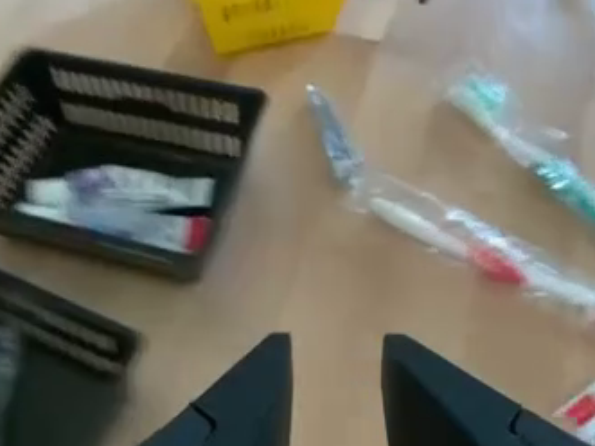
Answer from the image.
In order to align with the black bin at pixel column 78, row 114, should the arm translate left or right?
Left
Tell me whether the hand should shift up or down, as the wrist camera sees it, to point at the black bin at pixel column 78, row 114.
Up
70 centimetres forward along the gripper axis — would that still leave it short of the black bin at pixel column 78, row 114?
No
